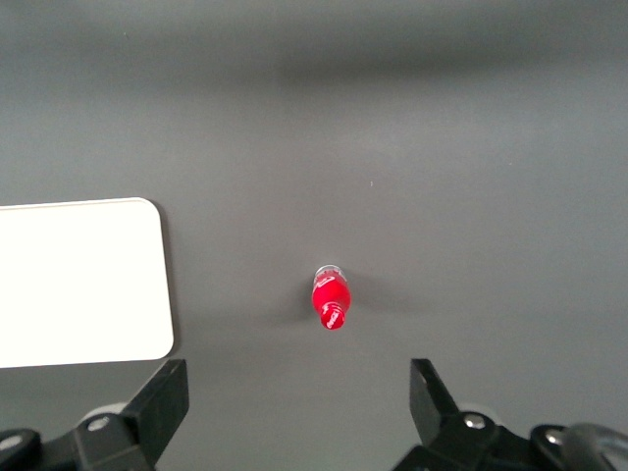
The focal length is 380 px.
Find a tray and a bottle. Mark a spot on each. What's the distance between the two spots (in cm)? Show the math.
Tray: pixel (78, 286), depth ≈ 60.7 cm
Bottle: pixel (333, 302), depth ≈ 46.3 cm
Difference in the image plane ≈ 40.6 cm
Depth difference = 60.7 - 46.3 = 14.4 cm
Distance = √(difference in the image plane² + depth difference²) = √(40.6² + 14.4²) = 43.1 cm
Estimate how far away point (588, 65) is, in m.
0.563
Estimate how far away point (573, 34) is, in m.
0.558
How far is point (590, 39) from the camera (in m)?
0.559
